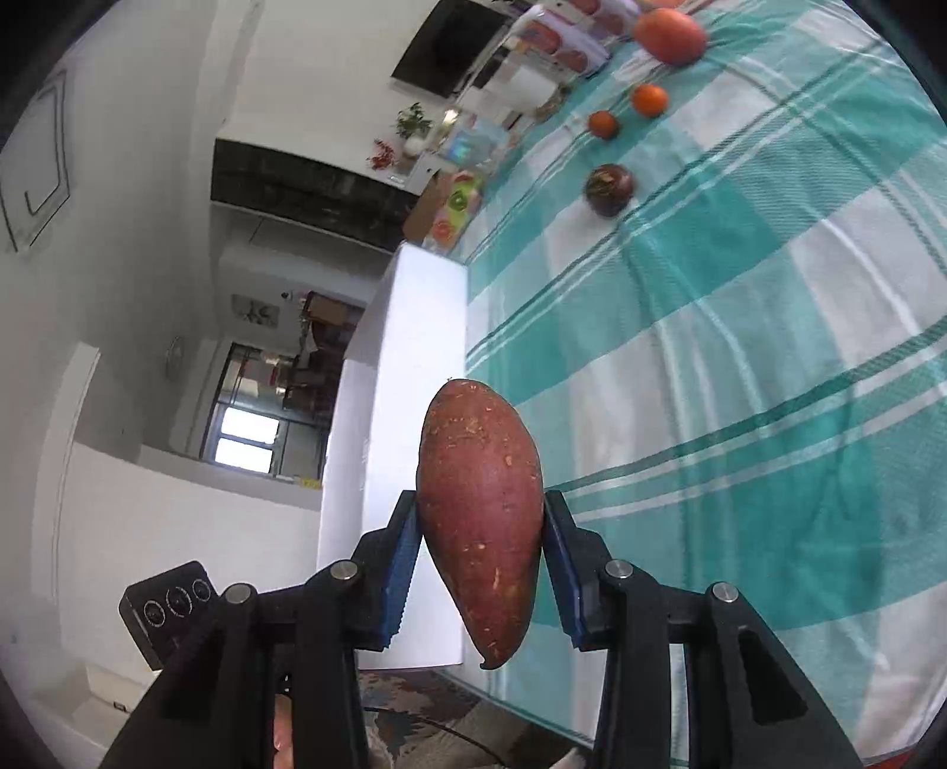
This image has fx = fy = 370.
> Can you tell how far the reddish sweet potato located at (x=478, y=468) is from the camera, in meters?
That's 0.098 meters.
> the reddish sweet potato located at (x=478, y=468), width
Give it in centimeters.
Something like 3.5 centimeters.
